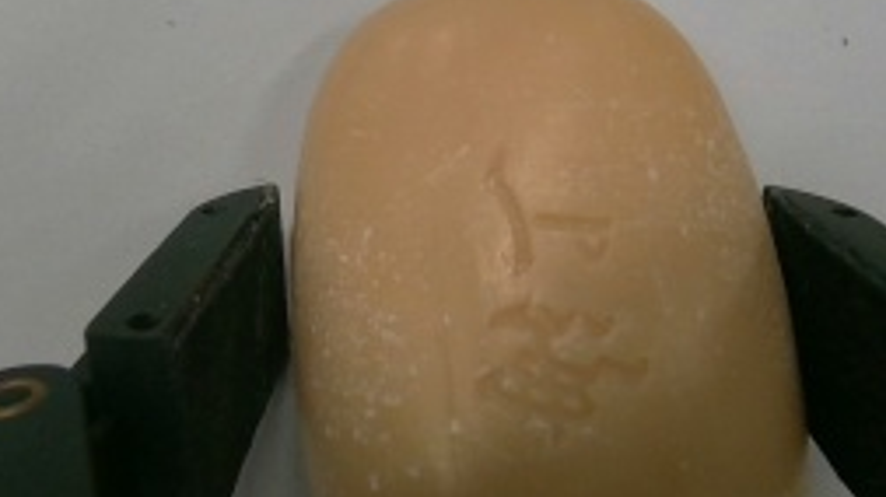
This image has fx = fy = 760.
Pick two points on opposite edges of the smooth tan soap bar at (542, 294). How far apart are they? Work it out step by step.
Actual size ≈ 5.0 cm
Opposite edges: (295, 294), (782, 294)
Size in pixels = 782 - 295 = 487 px
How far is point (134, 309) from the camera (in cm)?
6.8
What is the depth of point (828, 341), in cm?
7.9
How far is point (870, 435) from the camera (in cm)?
7.4
